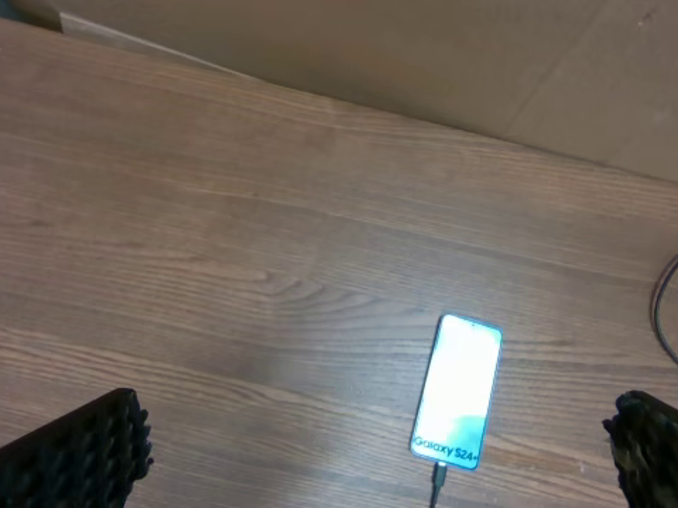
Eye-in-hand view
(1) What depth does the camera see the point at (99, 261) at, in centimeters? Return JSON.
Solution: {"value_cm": 52.8}
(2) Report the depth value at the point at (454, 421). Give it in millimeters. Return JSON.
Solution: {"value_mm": 490}
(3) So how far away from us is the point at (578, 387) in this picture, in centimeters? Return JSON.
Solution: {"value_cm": 51.6}
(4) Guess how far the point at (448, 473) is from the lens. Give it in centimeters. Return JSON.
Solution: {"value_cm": 48.1}
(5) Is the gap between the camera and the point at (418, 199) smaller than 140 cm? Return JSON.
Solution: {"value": true}
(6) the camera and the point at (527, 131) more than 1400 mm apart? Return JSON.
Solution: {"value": false}
